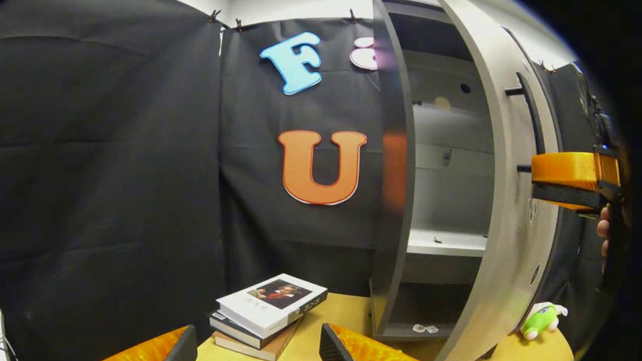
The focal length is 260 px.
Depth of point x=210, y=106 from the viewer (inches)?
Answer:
32.7 in
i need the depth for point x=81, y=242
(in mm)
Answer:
423 mm
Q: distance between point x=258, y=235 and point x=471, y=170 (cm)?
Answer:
75.8 cm
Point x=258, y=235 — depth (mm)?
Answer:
876 mm
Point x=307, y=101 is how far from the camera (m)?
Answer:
0.891 m
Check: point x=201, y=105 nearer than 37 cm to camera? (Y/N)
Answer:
N
